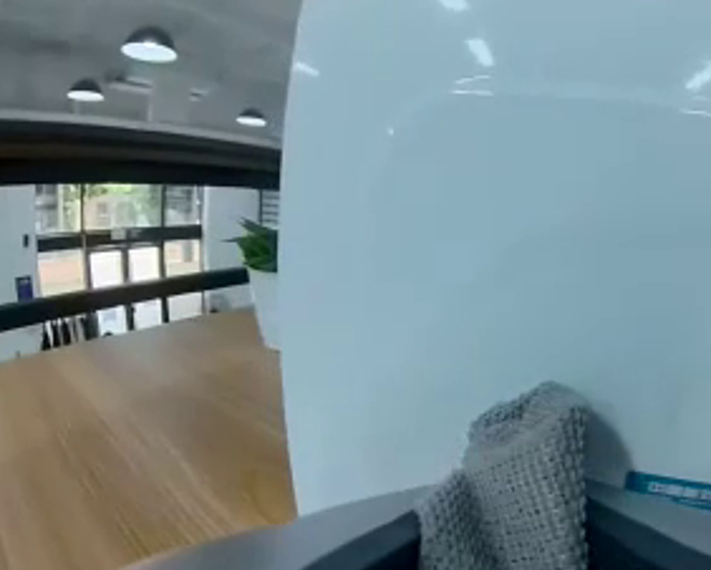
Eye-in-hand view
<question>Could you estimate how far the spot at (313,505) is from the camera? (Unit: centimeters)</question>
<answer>15 centimeters</answer>
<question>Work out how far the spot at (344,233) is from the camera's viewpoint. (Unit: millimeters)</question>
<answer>115 millimeters</answer>
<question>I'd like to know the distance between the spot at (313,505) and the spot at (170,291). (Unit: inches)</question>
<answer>24 inches</answer>
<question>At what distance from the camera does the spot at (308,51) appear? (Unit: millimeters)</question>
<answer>121 millimeters</answer>
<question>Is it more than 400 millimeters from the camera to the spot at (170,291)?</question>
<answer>yes</answer>
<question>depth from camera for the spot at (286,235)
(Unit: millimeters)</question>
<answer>131 millimeters</answer>
